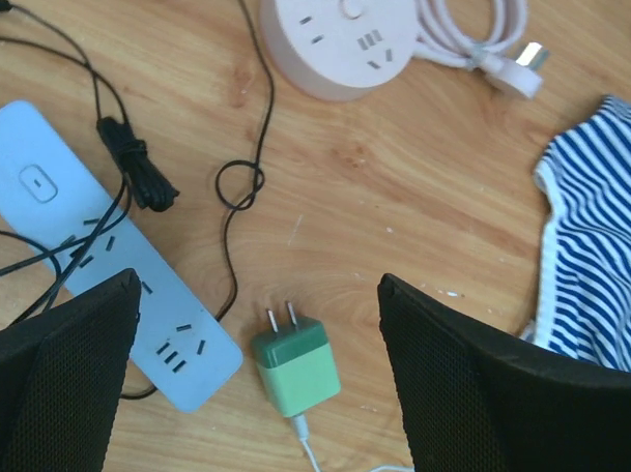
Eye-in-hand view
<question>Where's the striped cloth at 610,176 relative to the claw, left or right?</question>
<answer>right</answer>
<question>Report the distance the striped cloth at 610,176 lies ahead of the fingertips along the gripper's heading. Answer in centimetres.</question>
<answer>19.3</answer>
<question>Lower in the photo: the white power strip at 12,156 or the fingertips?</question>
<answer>the fingertips</answer>
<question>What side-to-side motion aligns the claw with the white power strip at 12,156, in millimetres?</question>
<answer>left 115</answer>
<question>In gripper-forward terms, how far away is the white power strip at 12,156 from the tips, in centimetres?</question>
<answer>7.5</answer>
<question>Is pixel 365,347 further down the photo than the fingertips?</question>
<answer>yes</answer>
